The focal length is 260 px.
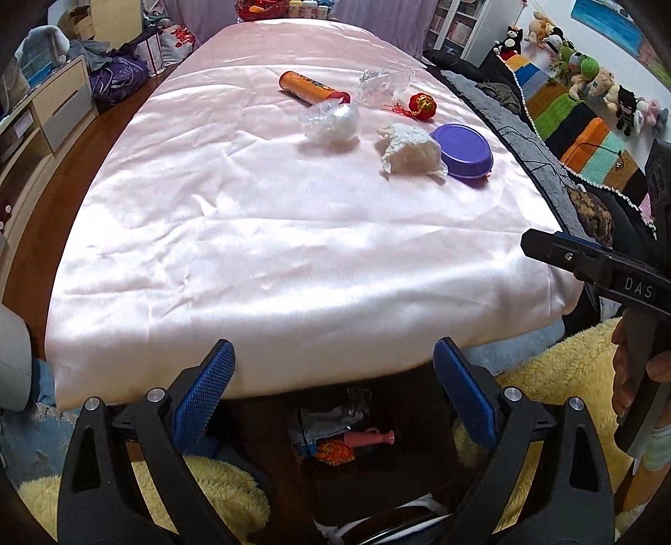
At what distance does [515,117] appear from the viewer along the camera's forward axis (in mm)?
999

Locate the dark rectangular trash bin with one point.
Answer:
(420,424)

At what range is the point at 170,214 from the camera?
151mm

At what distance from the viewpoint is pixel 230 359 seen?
10.9 centimetres

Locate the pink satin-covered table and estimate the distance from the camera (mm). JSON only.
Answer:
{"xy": [252, 252], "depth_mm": 148}

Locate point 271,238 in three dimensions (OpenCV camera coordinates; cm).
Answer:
(-4.0, -2.0, 15.6)

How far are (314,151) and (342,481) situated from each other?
0.512m

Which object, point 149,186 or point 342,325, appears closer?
point 342,325

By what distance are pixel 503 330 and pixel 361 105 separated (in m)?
0.286

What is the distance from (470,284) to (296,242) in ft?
0.400

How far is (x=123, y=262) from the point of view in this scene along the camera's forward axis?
0.127m

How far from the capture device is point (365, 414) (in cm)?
42.9

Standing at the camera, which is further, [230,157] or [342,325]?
[230,157]

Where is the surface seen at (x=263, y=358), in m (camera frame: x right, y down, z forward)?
(-0.038, 0.046, 0.126)

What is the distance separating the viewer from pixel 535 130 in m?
1.005

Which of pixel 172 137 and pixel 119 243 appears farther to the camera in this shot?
pixel 172 137

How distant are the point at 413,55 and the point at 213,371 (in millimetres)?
2677

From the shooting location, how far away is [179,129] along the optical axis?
0.197m

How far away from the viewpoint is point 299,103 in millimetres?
245
